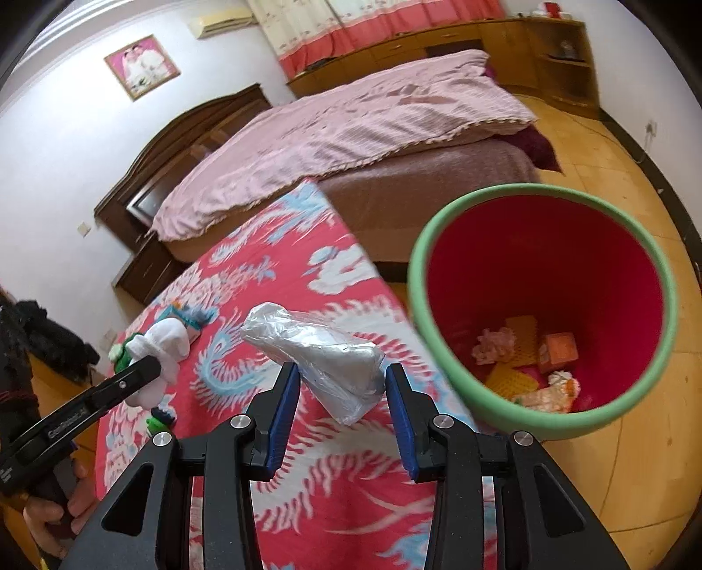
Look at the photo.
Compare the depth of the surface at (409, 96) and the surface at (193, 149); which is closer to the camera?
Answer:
surface at (409, 96)
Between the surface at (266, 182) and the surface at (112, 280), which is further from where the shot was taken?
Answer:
surface at (112, 280)
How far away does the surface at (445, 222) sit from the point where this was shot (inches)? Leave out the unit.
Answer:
9.2
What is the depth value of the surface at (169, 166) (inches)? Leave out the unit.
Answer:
62.9
